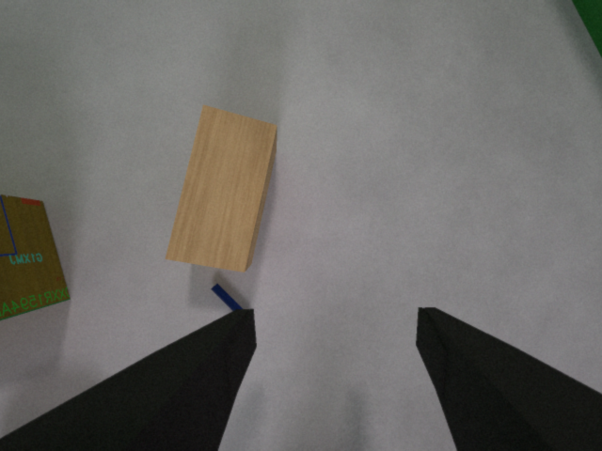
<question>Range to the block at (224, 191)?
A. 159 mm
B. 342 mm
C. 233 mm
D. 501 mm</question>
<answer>A.</answer>
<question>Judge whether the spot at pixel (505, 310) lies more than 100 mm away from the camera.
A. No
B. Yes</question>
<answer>B.</answer>
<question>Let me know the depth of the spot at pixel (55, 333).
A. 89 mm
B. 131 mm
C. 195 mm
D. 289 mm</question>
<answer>C.</answer>
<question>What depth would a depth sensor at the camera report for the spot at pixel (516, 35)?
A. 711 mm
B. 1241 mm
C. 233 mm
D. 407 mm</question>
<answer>C.</answer>
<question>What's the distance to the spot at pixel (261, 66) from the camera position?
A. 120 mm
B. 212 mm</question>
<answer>B.</answer>
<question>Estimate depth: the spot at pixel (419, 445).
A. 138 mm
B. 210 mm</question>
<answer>B.</answer>
